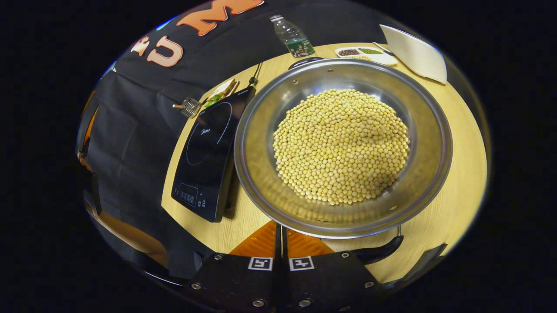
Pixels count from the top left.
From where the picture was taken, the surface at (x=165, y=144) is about 84 centimeters away.
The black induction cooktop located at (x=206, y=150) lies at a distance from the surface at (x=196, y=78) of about 67 centimeters.
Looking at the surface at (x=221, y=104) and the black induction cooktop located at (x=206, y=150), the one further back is the surface at (x=221, y=104).
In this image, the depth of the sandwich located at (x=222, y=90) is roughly 41 centimeters.
